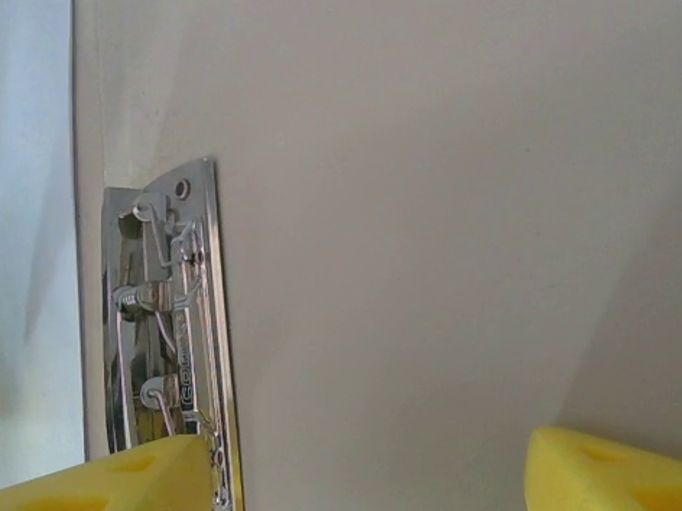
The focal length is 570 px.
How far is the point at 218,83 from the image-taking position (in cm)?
15.4

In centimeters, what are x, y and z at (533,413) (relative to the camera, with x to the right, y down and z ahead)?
(3.3, 2.7, 9.6)

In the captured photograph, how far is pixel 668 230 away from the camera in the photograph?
3.37 inches

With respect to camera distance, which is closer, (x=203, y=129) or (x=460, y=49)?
(x=460, y=49)

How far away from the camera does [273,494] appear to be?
129 millimetres

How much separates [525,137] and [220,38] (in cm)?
9.4

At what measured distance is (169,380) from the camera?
143mm

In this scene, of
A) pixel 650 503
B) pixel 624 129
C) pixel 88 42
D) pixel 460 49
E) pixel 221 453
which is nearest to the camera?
pixel 650 503

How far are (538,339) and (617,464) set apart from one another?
0.026 metres

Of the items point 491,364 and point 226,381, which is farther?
point 226,381

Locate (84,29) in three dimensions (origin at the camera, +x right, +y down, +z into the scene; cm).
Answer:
(-9.0, -7.9, 19.9)

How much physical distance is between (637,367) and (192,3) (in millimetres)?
149

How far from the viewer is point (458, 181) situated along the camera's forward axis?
10.9 cm

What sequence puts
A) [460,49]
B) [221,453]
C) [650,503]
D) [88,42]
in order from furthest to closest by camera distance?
[88,42]
[221,453]
[460,49]
[650,503]

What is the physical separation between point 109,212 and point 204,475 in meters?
0.097

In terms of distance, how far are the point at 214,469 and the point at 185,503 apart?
0.182 feet

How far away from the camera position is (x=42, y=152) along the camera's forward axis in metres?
0.207

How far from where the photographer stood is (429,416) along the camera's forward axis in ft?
0.355

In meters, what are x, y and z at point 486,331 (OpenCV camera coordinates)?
(0.027, 0.014, 0.103)

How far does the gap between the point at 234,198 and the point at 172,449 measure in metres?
0.073

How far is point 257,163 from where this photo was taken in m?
0.141

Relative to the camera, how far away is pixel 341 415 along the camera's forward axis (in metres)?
0.120
